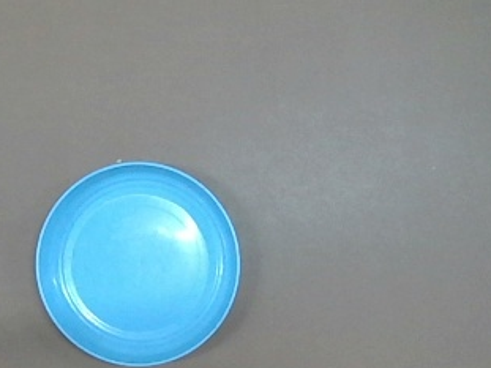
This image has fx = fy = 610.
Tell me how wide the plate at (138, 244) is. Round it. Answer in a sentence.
I'd say 20 centimeters.

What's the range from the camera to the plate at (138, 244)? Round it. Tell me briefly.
Estimated at 61 centimeters.

